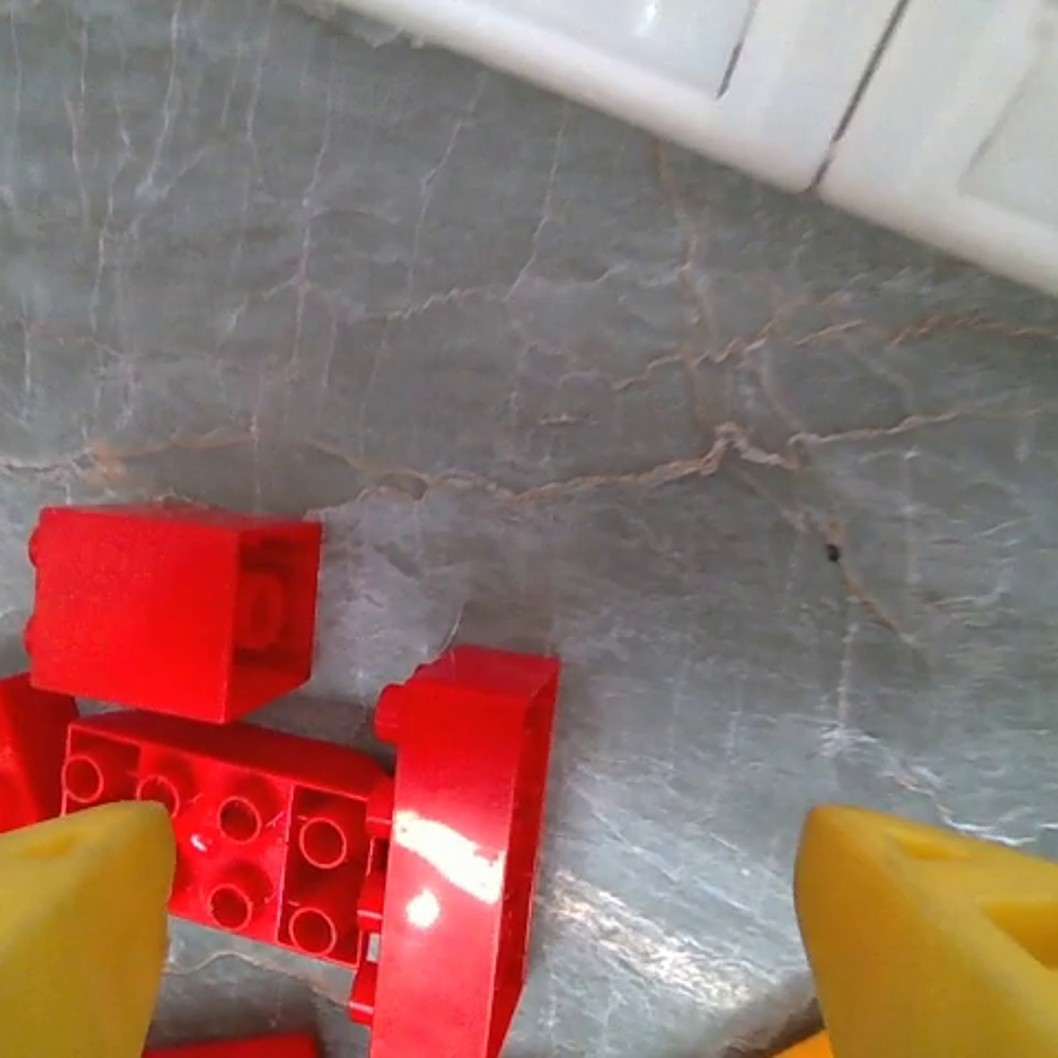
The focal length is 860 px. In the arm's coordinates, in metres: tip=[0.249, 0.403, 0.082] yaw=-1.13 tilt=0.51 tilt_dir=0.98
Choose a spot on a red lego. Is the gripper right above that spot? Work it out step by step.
Red lego: pixel (175, 607)
Spot straight below the gripper: (586, 708)
Error right in the image ≈ -0.062 m
Error up in the image ≈ 0.020 m
Image right, in the arm's axes = (cos(yaw), sin(yaw)) = (cos(-1.13), sin(-1.13)) = (0.427, -0.904)
Image up, in the arm's axes = (-sin(yaw), cos(yaw)) = (0.904, 0.427)
Move = error right · image right + error up · image up = -0.062 · (0.427, -0.904) + 0.020 · (0.904, 0.427) = (-0.008, 0.065) m
Goal = tip + move = (0.249, 0.403) + (-0.008, 0.065) = (0.241, 0.468) m
Distance to move = √((-0.008)² + 0.065²) = 0.065 m
Lined up (within 0.02 m)? 0.065 ≥ 0.02, so no
